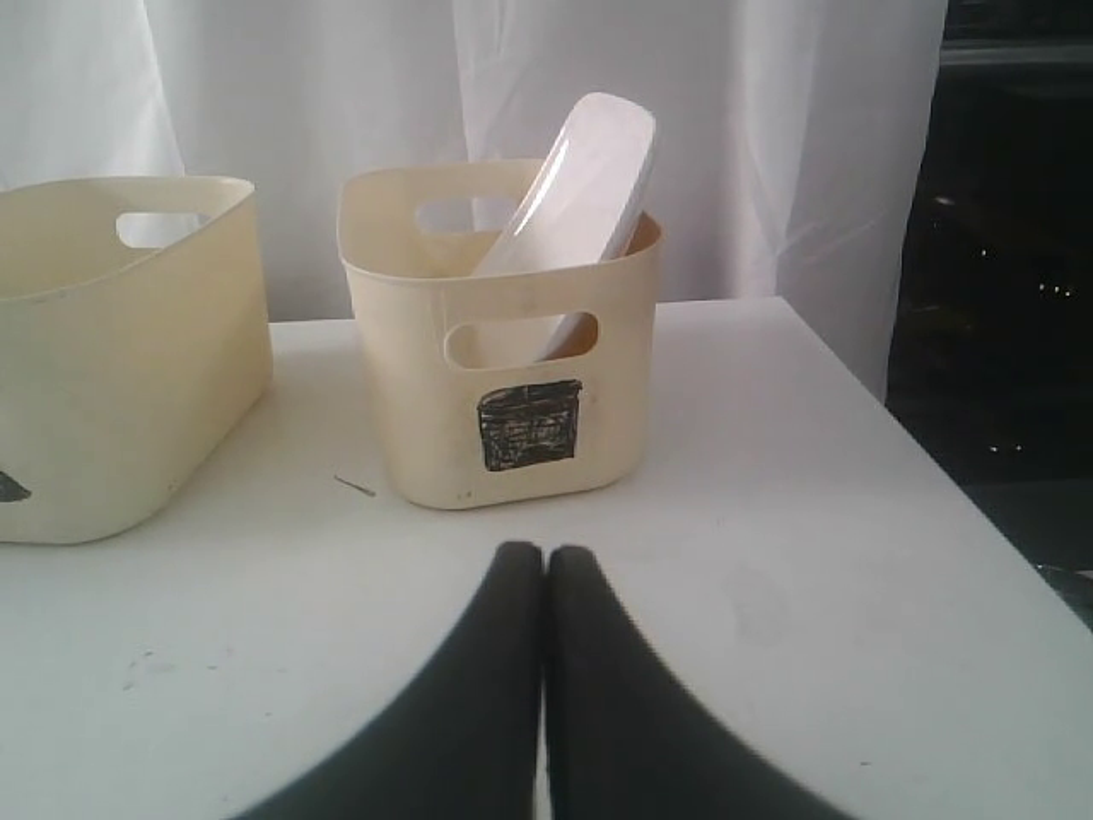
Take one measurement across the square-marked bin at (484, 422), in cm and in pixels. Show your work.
True span ≈ 15.1 cm
Edges: (362, 343), (653, 321)
Span in pixels = √((653 - 362)² + (343 - 321)²) = 292 px
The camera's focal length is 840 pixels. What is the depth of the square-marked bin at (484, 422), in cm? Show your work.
Depth = focal length × true span / span in pixels = 840 × 15.1 / 292 = 43.4 cm
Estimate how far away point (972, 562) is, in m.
0.408
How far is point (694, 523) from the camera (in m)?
0.448
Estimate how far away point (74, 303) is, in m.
0.393
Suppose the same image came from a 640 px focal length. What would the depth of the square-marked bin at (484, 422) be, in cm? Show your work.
Depth = focal length × true span / span in pixels = 640 × 15.1 / 292 = 33.1 cm
